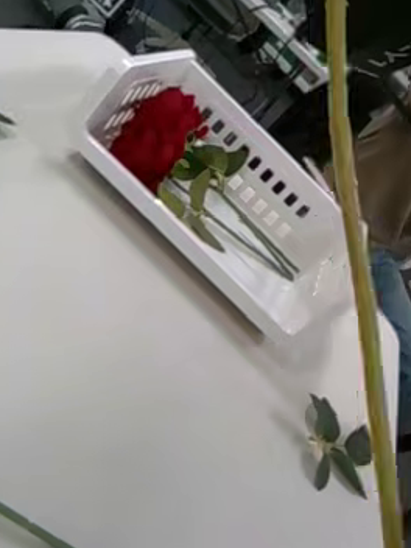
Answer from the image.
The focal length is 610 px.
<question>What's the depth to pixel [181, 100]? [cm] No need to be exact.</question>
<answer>72 centimeters</answer>
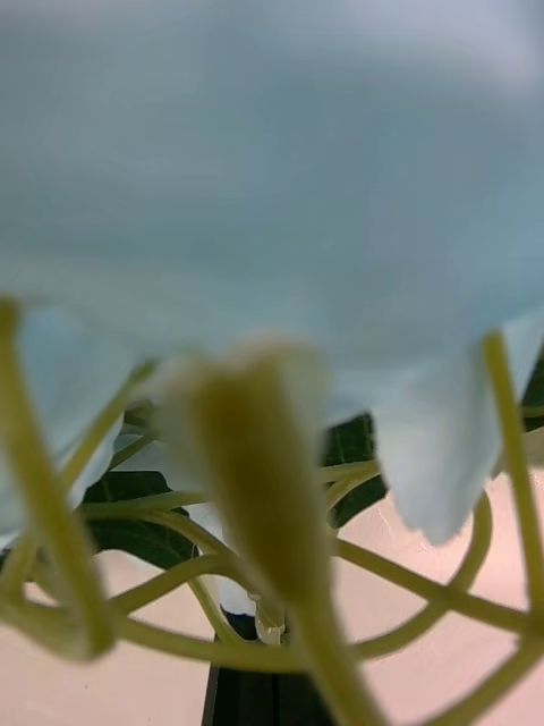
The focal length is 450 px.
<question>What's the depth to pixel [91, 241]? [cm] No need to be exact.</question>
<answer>9 centimeters</answer>
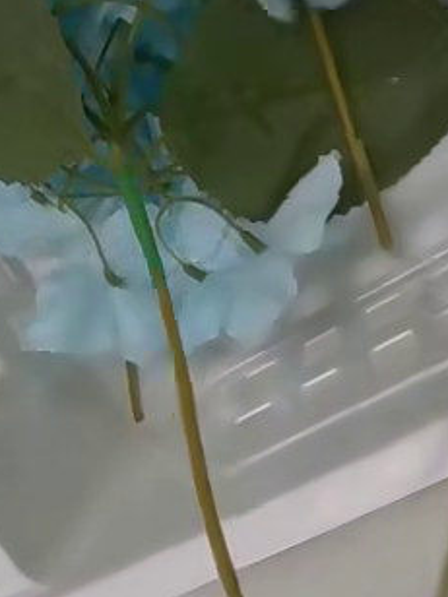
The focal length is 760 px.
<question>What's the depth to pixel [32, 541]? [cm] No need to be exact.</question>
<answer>23 centimeters</answer>
